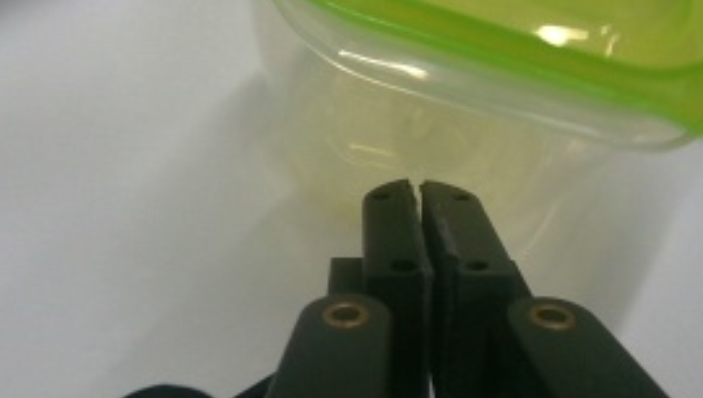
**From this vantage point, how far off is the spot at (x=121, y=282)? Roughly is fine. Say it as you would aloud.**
twelve centimetres

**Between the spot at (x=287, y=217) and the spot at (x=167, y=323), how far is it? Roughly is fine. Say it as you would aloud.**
four centimetres

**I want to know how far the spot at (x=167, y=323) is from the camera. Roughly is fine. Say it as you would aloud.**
twelve centimetres

